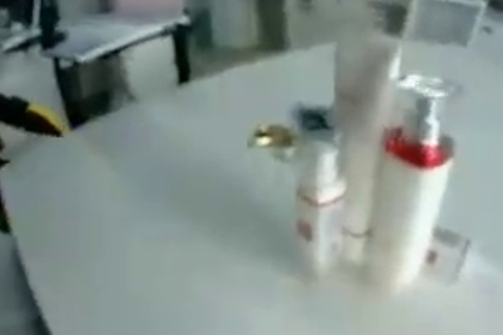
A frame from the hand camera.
<question>Please work out how wide the smaller white bottle seen at [321, 188] is.</question>
<answer>Around 3.2 cm</answer>
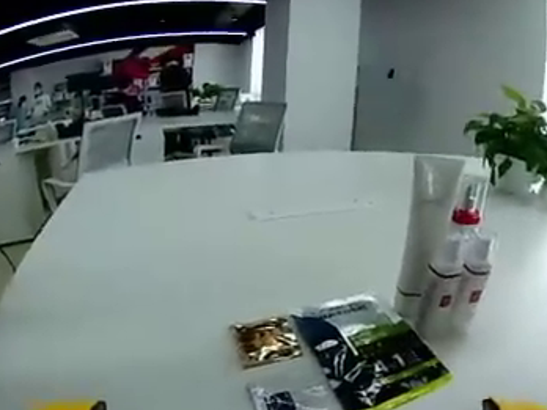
<question>Please work out how wide the gold packet is.</question>
<answer>Around 6.3 cm</answer>
